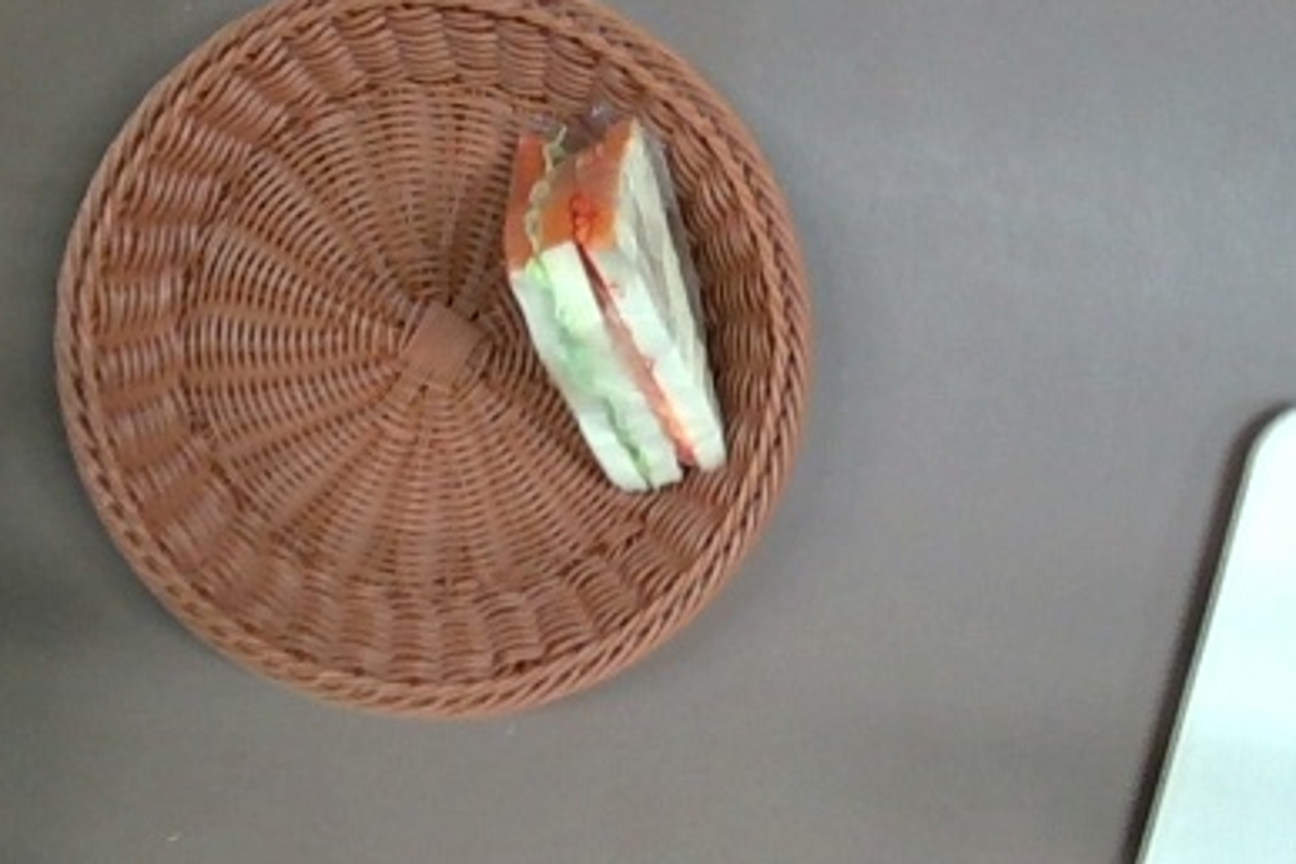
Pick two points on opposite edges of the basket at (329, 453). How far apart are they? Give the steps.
Physical size: about 29.0 cm
Edge pixels: (58, 343), (808, 343)
Size in the image = 808 - 58 = 750 px
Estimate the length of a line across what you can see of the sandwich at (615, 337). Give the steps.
Physical size: about 14.9 cm
Edge pixels: (565, 129), (652, 487)
Size in the image = sqrt((652 - 565)^2 + (487 - 129)^2) = 368 px
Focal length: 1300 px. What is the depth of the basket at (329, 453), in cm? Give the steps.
Distance from the camera = focal length * physical size / size in the image = 1300 * 29.0 / 750 = 50.3 cm
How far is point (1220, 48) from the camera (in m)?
0.56
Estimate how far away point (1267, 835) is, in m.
0.61
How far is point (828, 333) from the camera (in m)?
0.57
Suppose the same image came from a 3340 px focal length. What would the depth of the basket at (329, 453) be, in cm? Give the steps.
Distance from the camera = focal length * physical size / size in the image = 3340 * 29.0 / 750 = 129.1 cm
